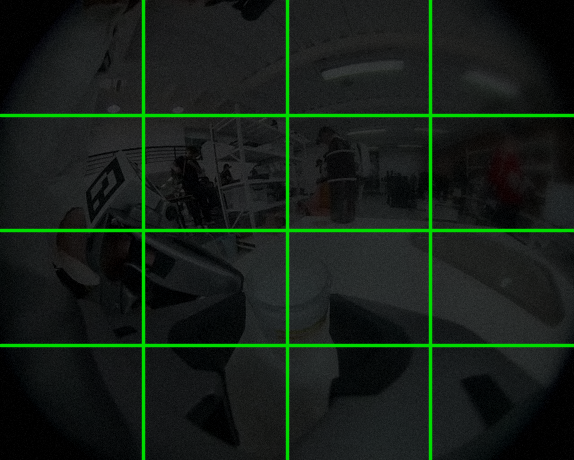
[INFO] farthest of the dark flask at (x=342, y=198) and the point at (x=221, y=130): the point at (x=221, y=130)
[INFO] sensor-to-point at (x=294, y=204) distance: 3.73 metres
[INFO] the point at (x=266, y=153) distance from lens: 1.89 metres
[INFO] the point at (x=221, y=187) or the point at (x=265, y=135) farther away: the point at (x=265, y=135)
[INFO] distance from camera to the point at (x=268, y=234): 2.20 metres
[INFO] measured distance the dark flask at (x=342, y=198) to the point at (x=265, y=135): 2.45 metres
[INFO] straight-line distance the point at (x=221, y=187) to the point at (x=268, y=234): 1.04 metres
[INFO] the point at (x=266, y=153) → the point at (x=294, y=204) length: 1.97 metres
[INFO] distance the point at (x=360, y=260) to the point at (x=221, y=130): 2.35 metres
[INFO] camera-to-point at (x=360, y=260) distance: 0.22 metres
